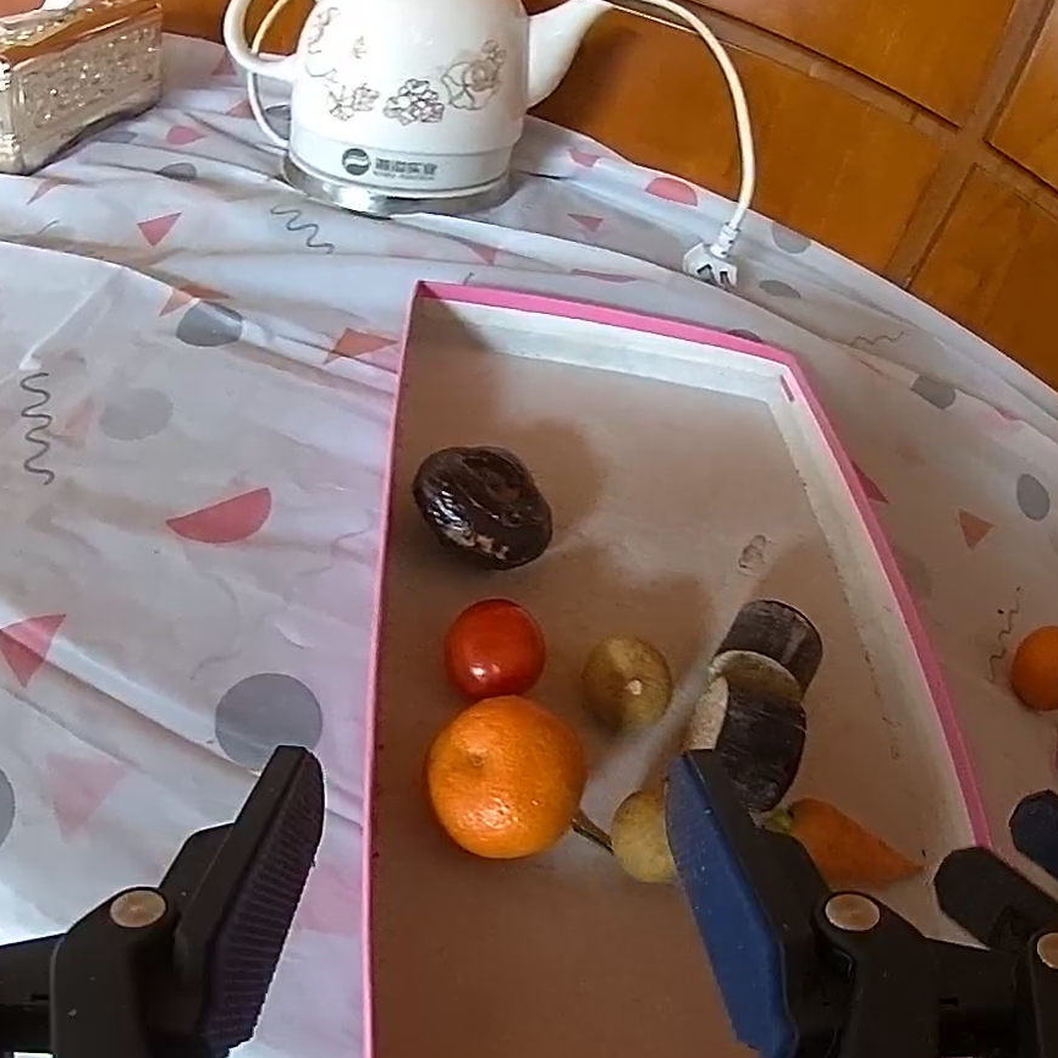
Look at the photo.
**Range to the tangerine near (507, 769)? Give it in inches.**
about 6.7 inches

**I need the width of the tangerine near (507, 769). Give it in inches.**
about 1.5 inches

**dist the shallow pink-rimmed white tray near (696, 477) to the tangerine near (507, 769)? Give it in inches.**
about 7.0 inches

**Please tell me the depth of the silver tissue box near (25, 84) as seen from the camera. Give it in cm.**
about 35.0 centimetres

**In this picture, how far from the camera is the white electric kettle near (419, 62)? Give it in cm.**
about 34.3 centimetres

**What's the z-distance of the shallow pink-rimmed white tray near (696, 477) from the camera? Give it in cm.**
about 30.4 centimetres

